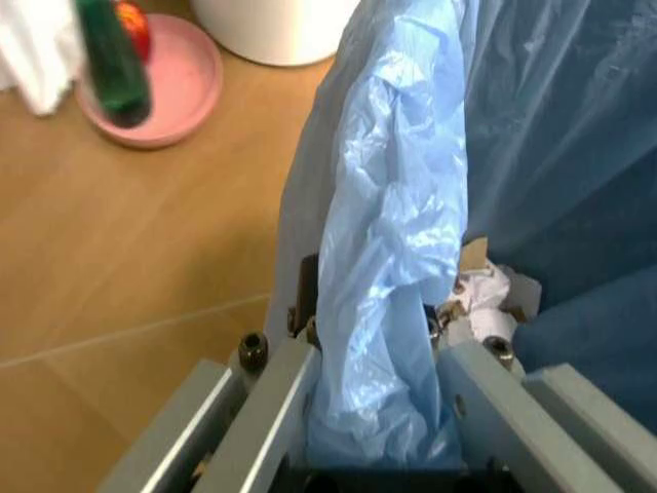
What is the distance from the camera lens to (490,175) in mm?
211

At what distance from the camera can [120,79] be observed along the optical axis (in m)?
0.463

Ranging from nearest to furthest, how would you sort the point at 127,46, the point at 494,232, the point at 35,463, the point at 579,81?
the point at 579,81, the point at 494,232, the point at 35,463, the point at 127,46

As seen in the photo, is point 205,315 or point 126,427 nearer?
point 126,427

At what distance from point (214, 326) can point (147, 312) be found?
85mm

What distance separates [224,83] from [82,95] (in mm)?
211

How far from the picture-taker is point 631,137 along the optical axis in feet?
0.527

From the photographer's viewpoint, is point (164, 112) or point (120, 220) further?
point (164, 112)

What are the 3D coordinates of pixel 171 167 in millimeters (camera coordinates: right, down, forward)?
(-235, -93, 507)

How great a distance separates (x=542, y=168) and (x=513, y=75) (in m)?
0.047

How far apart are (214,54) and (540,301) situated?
548 millimetres

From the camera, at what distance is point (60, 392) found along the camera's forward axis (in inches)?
15.11

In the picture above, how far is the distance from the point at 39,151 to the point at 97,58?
5.73 inches

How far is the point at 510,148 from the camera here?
197 millimetres

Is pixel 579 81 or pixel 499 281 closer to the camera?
pixel 579 81

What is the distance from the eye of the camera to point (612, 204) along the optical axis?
0.600ft

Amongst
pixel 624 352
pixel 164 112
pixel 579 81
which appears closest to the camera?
pixel 579 81

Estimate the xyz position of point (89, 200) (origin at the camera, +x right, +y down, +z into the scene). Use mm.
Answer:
(-333, -51, 468)

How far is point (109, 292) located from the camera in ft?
1.411

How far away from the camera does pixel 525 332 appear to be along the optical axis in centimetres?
23.4

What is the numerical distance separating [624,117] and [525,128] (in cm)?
4.2

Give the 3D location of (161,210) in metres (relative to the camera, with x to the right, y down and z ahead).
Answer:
(-0.238, -0.042, 0.481)

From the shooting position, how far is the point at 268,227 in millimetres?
500
